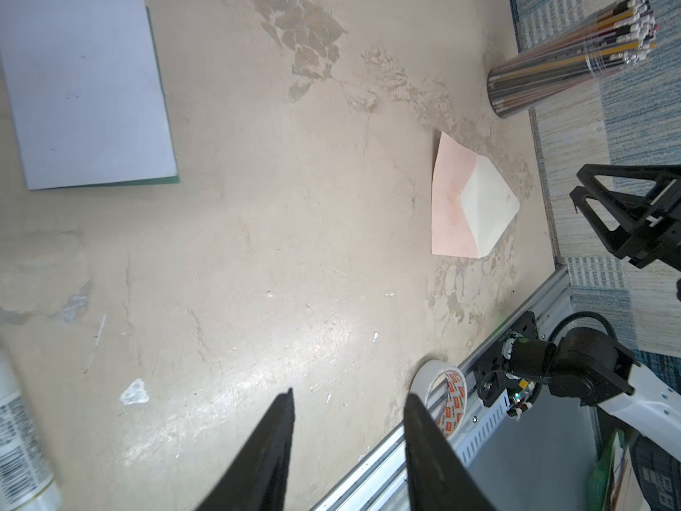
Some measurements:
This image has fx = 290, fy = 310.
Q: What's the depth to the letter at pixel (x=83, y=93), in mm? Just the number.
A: 192
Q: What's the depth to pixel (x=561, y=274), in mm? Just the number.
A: 633
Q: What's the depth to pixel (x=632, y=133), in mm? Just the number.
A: 504
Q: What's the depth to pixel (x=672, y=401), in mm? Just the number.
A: 341
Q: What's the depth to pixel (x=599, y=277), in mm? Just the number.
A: 610
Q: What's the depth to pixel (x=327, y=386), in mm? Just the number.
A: 298
